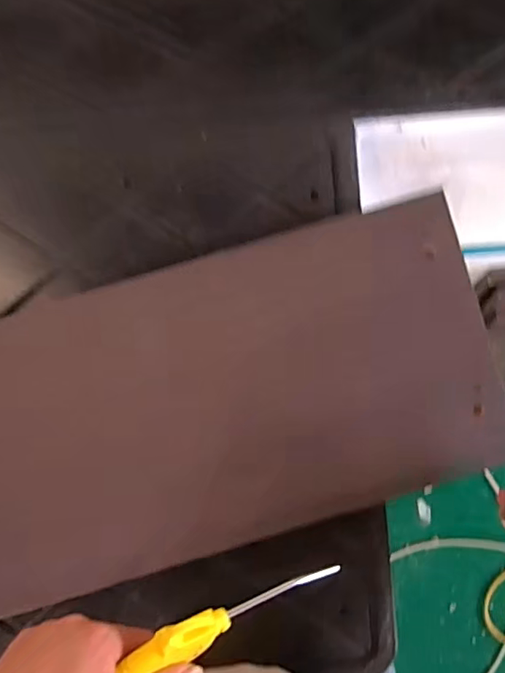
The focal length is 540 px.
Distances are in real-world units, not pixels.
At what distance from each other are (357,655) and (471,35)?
676 mm

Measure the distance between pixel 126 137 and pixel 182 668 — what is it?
21.20 inches

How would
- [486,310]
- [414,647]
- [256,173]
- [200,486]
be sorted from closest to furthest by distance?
[200,486] < [256,173] < [486,310] < [414,647]

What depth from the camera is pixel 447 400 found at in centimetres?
59.4

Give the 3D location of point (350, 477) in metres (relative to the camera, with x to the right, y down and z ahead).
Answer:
(0.120, 0.171, 0.617)

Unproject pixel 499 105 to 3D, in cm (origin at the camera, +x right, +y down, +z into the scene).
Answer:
(27.5, -24.5, 61.0)

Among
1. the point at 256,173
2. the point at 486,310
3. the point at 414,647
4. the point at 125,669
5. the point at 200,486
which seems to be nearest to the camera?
the point at 125,669

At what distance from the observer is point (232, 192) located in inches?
25.06

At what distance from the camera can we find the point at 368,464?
617 millimetres

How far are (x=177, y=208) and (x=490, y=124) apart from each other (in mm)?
357

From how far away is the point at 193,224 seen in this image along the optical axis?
640mm

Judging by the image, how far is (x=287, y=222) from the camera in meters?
0.625

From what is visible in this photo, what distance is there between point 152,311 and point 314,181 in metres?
0.223

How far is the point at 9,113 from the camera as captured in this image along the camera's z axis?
676 mm

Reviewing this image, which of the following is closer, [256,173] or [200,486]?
[200,486]

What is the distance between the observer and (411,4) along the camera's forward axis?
0.636 meters

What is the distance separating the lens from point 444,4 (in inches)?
24.95

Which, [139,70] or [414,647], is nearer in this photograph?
[139,70]

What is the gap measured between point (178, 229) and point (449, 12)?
1.225ft

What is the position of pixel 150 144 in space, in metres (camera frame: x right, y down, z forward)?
(-0.100, -0.196, 0.659)

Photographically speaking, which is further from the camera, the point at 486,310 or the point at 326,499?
the point at 486,310

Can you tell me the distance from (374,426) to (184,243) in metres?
0.295

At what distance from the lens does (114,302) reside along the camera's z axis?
0.608 meters
